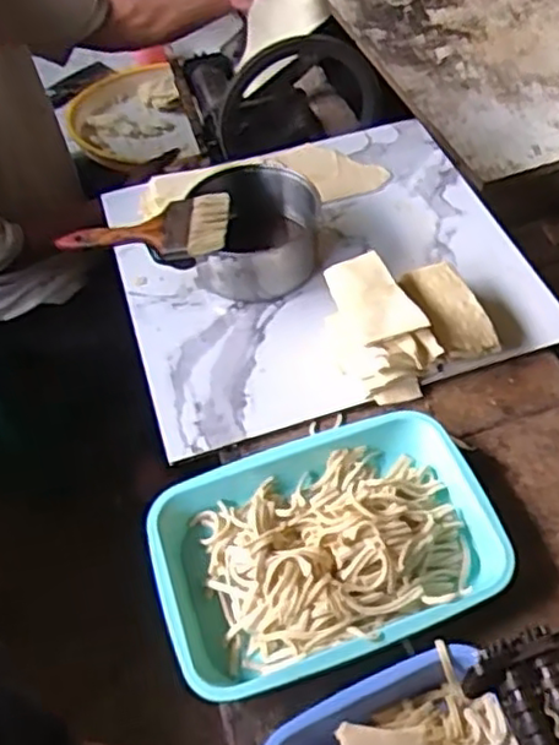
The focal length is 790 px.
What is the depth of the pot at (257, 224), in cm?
98.1
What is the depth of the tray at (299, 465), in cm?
74.7
